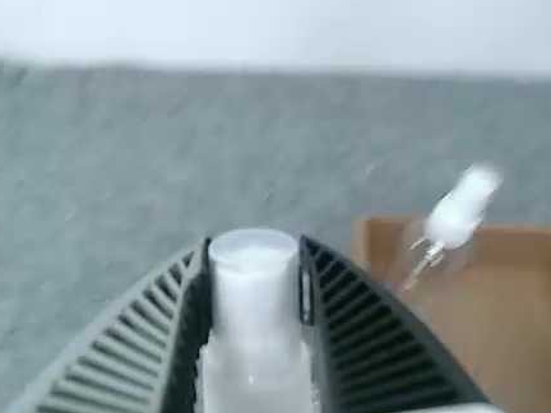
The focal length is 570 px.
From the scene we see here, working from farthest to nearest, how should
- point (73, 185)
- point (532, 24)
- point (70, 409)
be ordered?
point (532, 24) > point (73, 185) > point (70, 409)

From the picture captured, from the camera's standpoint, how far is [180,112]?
1.701 feet

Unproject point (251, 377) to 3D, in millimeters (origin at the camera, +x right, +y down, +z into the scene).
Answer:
(-5, 38, 131)

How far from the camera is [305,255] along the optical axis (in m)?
0.13

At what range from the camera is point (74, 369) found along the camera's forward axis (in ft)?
0.30

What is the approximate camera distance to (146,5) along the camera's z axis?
50.2cm

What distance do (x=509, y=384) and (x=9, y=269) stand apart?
352mm

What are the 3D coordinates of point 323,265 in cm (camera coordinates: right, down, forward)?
(1.1, 1.3, 12.6)

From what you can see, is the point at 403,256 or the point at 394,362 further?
the point at 403,256

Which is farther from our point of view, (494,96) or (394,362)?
(494,96)

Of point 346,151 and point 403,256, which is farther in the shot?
point 346,151

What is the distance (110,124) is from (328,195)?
0.20 m

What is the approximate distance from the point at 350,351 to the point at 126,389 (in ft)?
0.12

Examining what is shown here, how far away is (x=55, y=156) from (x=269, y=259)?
0.40 m

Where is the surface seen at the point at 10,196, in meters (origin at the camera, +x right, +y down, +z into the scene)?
(-0.205, -0.008, 0.453)

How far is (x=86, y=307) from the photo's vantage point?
40.0cm

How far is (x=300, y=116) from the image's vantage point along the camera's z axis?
525mm

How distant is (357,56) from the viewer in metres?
0.55

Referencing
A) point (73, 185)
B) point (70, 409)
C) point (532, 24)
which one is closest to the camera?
point (70, 409)

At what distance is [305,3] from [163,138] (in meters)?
0.17

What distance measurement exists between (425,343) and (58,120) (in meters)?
0.47

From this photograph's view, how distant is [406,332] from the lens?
0.10 metres

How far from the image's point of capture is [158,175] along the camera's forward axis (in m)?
0.47
